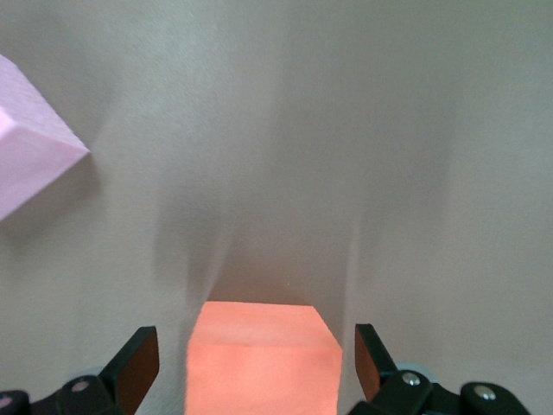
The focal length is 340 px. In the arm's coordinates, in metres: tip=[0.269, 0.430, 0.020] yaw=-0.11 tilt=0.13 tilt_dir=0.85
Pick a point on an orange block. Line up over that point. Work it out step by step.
Orange block: at (263, 359)
Spot straight below the gripper: (256, 330)
Gap right in the image ≈ 0.003 m
Gap up in the image ≈ 0.003 m
Image right, in the arm's axes = (cos(yaw), sin(yaw)) = (cos(-0.11), sin(-0.11)) = (0.994, -0.110)
Image up, in the arm's axes = (-sin(yaw), cos(yaw)) = (0.110, 0.994)
Move = gap right · image right + gap up · image up = 0.003 · (0.994, -0.110) + 0.003 · (0.110, 0.994) = (0.003, 0.003) m
Goal = tip + move = (0.269, 0.430) + (0.003, 0.003) = (0.272, 0.433) m
Distance to move = √(0.003² + 0.003²) = 0.004 m
Lined up before moving (within 0.02 m)? 0.004 < 0.02, so yes
